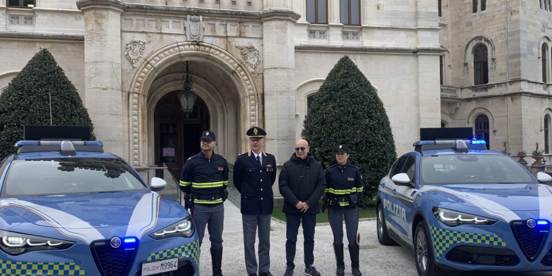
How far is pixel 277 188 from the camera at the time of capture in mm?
15339

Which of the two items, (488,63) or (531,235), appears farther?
(488,63)

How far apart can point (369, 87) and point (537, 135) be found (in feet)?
70.8

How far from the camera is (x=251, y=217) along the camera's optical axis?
7014 millimetres

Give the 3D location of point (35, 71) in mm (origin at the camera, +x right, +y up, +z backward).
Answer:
(-5670, 1571, -12832)

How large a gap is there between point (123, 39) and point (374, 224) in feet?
26.0

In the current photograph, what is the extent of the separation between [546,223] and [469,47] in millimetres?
31283

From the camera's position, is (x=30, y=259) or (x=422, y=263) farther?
(x=422, y=263)

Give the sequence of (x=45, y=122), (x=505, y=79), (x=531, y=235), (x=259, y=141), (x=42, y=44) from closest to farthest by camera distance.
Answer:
(x=531, y=235) < (x=259, y=141) < (x=45, y=122) < (x=42, y=44) < (x=505, y=79)

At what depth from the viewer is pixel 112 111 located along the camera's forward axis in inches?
544

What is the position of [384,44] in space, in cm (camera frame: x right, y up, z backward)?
(387, 333, -1930)

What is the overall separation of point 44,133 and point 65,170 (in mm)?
3011

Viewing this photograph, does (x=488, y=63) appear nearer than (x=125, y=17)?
No

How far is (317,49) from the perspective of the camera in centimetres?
1851

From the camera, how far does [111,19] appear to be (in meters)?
13.8

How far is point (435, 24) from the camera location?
19.6 m

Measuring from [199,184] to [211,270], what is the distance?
1440 millimetres

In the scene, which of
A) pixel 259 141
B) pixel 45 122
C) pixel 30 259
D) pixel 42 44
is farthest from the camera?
pixel 42 44

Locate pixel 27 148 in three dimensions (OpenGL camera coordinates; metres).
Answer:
(-3.24, -0.13, -7.11)

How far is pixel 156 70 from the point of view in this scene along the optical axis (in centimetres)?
1459

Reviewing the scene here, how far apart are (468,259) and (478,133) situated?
30485 millimetres

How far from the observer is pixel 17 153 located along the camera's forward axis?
6.99 meters

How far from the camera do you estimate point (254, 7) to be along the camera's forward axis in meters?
15.3
